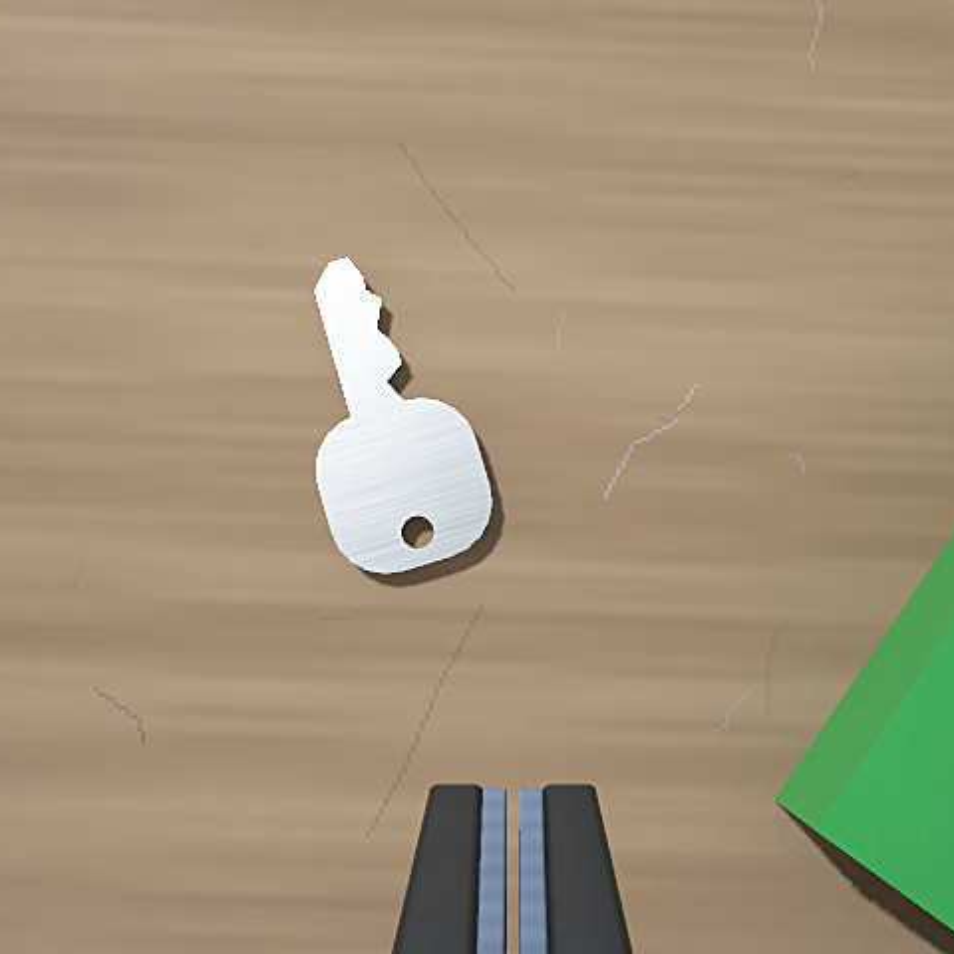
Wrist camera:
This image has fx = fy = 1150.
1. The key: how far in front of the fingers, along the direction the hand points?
Approx. 6.3 cm.
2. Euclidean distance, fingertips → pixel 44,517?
Distance is 8.4 cm.
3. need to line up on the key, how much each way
Roughly 1.5 cm to the left and 0.7 cm up.
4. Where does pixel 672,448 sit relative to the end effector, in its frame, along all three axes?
It needs 2.0 cm to the right, 0.5 cm up and 6.6 cm forward.
